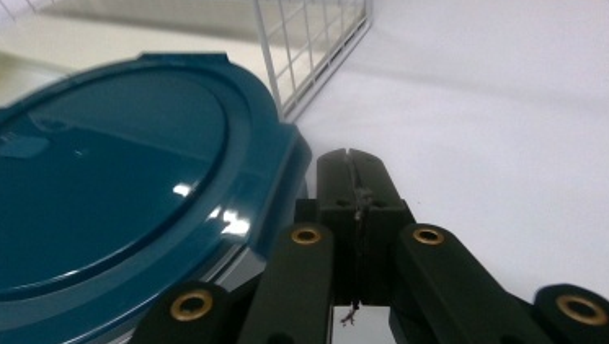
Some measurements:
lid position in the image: (105, 189)
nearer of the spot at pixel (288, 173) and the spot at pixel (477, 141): the spot at pixel (288, 173)
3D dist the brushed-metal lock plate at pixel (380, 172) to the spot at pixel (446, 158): no brushed-metal lock plate in this image
